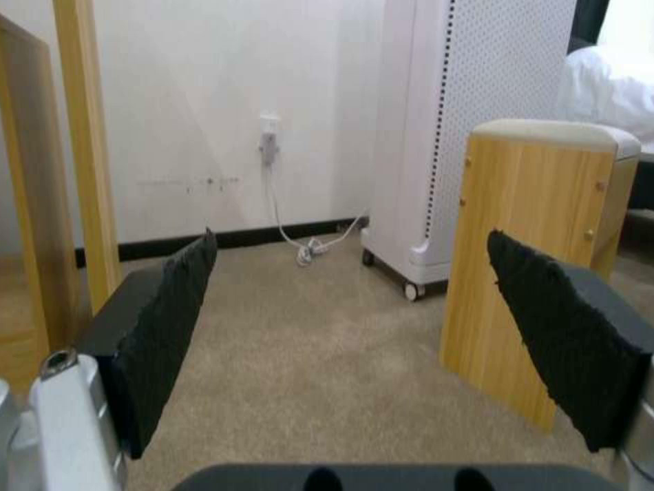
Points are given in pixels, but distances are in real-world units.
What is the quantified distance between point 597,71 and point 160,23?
1.806m

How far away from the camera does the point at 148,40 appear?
1023 millimetres

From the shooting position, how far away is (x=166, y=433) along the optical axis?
0.559 meters

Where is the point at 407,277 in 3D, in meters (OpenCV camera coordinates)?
(0.244, 0.074, 1.010)

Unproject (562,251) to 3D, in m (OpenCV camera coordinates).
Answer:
(0.400, 0.007, 0.562)

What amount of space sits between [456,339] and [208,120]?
0.941 m

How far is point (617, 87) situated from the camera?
57.24 inches

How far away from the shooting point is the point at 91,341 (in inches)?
2.82

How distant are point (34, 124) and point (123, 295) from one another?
0.754 meters

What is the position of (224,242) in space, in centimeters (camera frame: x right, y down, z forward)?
(-38.3, -1.0, 125.7)

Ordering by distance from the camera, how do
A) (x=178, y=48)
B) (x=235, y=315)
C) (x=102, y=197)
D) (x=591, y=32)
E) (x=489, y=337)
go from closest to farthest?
1. (x=102, y=197)
2. (x=489, y=337)
3. (x=235, y=315)
4. (x=178, y=48)
5. (x=591, y=32)

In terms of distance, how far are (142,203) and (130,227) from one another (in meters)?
0.072

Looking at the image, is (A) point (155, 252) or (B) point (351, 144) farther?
(B) point (351, 144)

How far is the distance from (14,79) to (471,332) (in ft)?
2.948

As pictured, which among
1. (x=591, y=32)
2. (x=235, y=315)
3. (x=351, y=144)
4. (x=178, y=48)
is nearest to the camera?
(x=235, y=315)

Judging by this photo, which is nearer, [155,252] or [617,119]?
[155,252]

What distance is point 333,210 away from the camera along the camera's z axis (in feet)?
4.797

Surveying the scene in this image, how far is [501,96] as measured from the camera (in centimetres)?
93.4

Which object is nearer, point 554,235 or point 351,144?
point 554,235

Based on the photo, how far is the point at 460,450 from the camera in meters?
0.581

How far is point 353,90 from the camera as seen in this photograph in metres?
1.385

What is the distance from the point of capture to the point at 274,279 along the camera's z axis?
1.070 m

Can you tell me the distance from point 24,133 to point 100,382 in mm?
708
